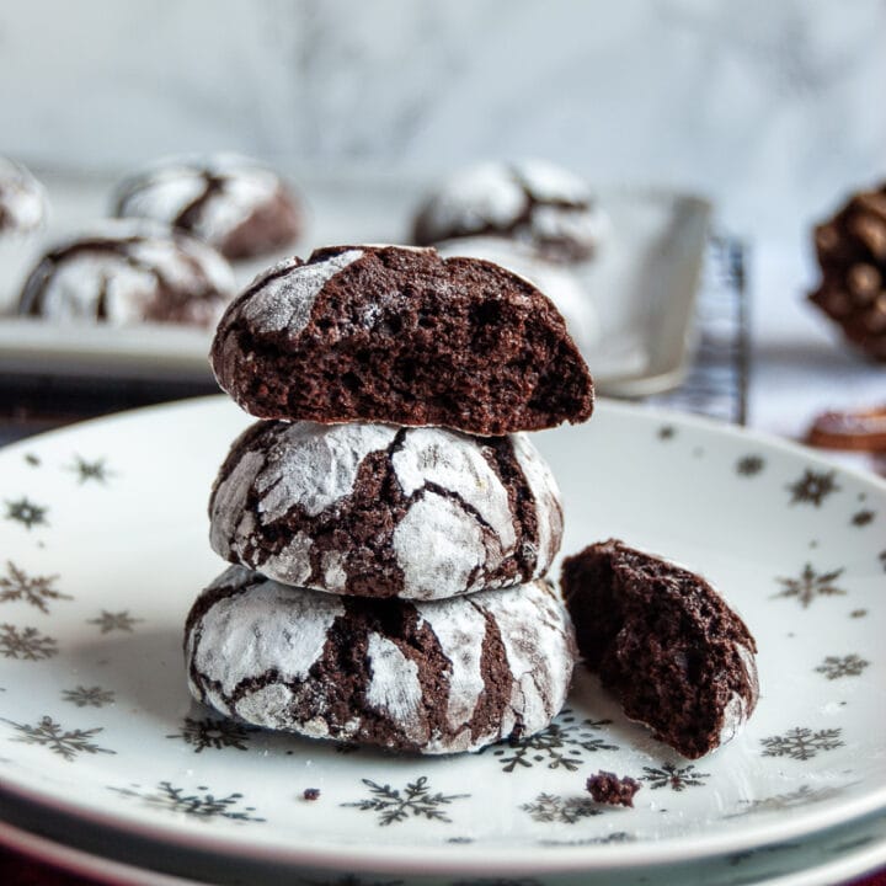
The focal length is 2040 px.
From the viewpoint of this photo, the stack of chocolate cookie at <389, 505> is 11.3 in away.
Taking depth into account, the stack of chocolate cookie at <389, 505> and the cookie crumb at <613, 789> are 2.0 in apart.
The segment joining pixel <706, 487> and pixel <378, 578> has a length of 4.3 in.
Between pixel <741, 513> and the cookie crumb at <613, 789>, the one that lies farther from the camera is pixel <741, 513>.
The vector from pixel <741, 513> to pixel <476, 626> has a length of 3.4 in.
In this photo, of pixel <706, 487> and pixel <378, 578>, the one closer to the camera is pixel <378, 578>.
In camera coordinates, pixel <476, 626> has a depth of 11.7 in.
